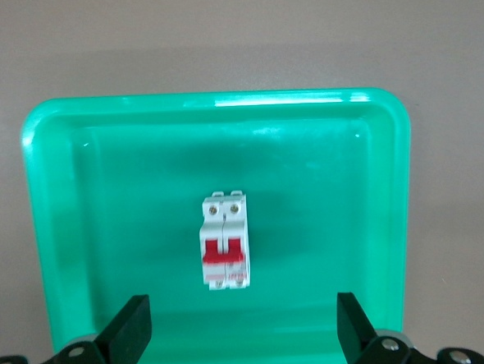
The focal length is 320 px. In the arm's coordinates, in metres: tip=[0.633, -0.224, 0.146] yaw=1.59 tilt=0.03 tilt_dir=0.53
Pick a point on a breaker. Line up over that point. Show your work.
Breaker: pixel (225, 250)
Spot straight below the gripper: (247, 243)
Offset right in the picture ≈ -0.018 m
Offset up in the picture ≈ -0.004 m
Picture right, in the arm's axes = (cos(yaw), sin(yaw)) = (cos(1.59), sin(1.59)) = (-0.019, 1.000)
Picture up, in the arm's axes = (-sin(yaw), cos(yaw)) = (-1.000, -0.019)
Move = offset right * picture right + offset up * picture up = -0.018 * (-0.019, 1.000) + (-0.004) * (-1.000, -0.019) = (0.004, -0.018) m
Target = tip + move = (0.633, -0.224) + (0.004, -0.018) = (0.637, -0.242) m
Distance to move = sqrt(0.004^2 + (-0.018)^2) = 0.018 m
Lined up before the move (within 0.02 m)? 0.018 < 0.02, so yes
